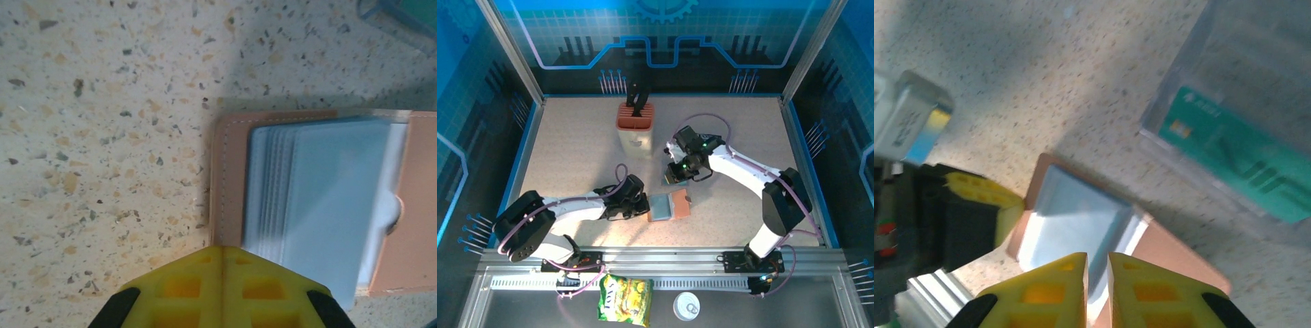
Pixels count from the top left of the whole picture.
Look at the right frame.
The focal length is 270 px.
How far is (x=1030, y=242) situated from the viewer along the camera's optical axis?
22.1 cm

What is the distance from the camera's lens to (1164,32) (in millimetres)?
167

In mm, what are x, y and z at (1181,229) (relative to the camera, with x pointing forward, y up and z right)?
(181, -42, 59)

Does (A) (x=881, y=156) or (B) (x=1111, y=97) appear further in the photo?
(B) (x=1111, y=97)

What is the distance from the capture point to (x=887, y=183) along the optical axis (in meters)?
0.158

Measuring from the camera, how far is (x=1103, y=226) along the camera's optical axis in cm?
18.6

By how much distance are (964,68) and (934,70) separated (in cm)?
4.1

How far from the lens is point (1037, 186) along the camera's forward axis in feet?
0.717

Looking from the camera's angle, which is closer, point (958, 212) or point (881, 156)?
point (881, 156)

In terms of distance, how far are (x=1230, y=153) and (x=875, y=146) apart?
171mm

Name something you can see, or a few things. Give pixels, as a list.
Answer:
- clear tray (1185, 82)

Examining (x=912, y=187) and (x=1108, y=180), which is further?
(x=1108, y=180)

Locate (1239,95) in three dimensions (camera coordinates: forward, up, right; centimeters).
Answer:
(15.6, 4.1, 8.6)

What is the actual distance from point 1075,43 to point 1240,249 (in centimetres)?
17.8

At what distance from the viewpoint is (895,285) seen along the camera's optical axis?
0.138 meters

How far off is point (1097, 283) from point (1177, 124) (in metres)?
0.133

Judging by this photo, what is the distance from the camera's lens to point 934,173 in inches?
7.04

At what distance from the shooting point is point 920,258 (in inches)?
6.79
